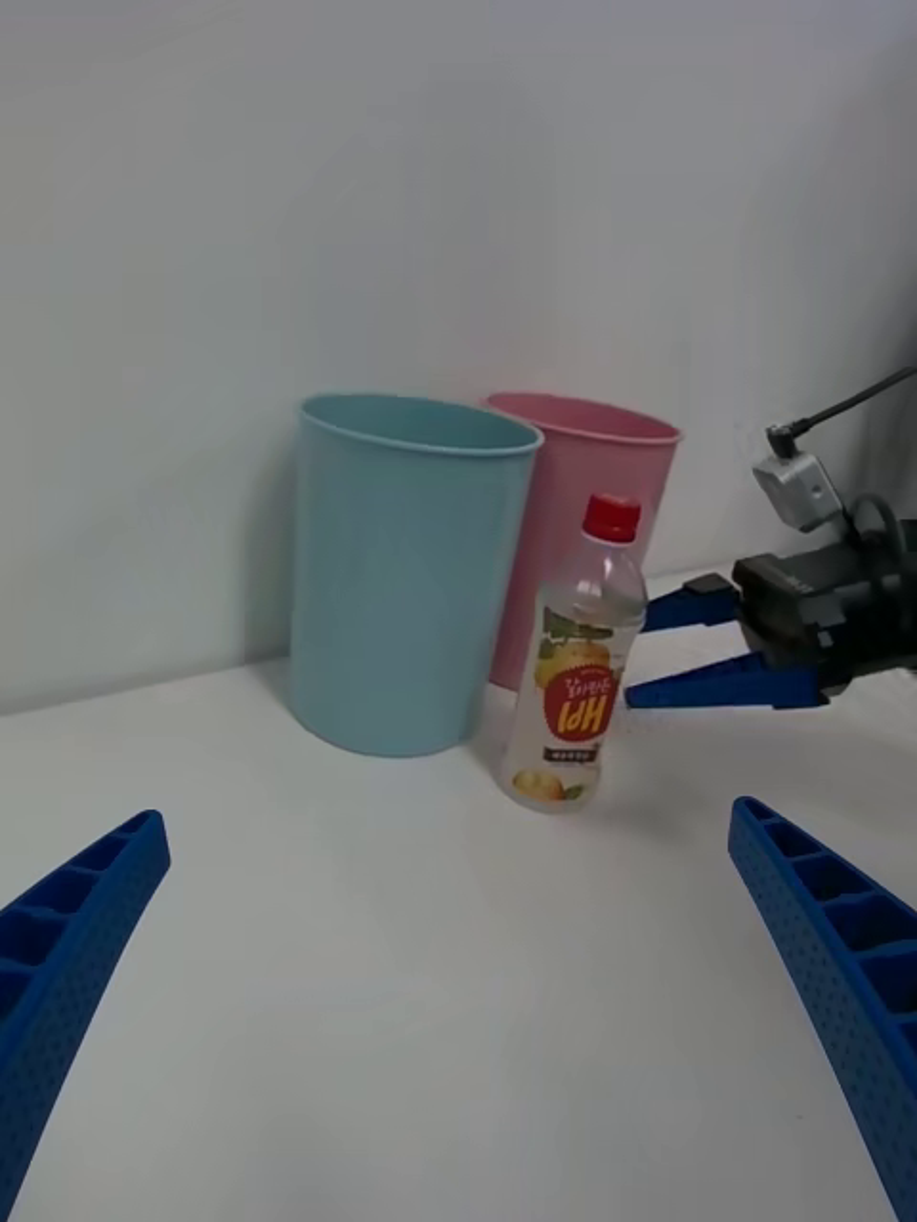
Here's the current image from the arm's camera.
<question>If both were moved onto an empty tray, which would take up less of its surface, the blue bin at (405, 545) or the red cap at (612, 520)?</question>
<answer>the red cap</answer>
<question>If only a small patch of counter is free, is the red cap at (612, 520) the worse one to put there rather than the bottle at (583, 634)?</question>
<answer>no</answer>
